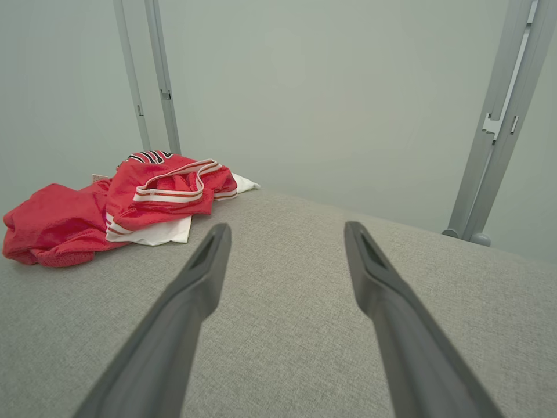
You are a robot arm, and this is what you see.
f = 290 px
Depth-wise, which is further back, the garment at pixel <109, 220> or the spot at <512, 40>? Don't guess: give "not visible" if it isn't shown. The spot at <512, 40>.
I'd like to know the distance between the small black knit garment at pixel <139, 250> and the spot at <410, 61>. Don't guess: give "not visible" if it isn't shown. not visible
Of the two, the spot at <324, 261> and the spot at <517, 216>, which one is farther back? The spot at <517, 216>.
